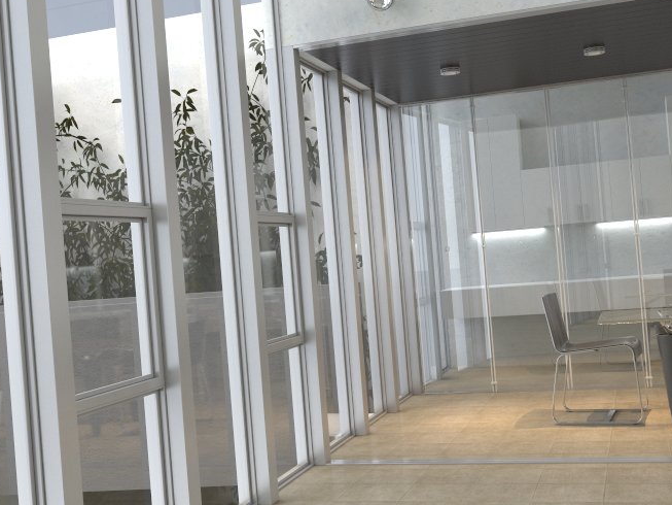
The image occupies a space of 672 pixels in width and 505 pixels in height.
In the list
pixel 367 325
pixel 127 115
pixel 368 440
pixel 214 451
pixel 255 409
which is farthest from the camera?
pixel 367 325

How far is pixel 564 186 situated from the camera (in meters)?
8.06

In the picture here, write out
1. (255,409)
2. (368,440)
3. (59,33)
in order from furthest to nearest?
1. (368,440)
2. (255,409)
3. (59,33)

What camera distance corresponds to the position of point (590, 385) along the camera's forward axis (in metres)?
8.01

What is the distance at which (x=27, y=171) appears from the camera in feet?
10.8

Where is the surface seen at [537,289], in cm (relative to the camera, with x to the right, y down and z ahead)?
(180, 33, 813)

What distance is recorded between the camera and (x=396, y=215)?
8.49 m

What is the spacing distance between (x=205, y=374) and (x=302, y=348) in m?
1.34

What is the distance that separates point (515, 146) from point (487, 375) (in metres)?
2.08

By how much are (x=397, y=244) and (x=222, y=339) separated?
12.7 feet

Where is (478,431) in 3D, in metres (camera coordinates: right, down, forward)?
(1.02, 1.28, 6.54)

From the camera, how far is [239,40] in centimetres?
505

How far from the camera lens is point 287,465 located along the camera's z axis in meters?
5.54

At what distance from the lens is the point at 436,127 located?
27.5ft

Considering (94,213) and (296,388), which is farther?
(296,388)

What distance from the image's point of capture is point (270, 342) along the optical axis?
542 cm

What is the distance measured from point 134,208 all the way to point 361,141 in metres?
3.84

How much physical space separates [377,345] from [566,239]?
1971mm

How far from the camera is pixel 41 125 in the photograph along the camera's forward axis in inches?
130

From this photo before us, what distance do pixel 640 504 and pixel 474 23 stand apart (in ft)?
9.63

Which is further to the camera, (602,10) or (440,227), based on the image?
(440,227)

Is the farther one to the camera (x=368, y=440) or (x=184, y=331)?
(x=368, y=440)

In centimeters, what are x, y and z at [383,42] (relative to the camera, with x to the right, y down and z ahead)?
(31, -137, 597)
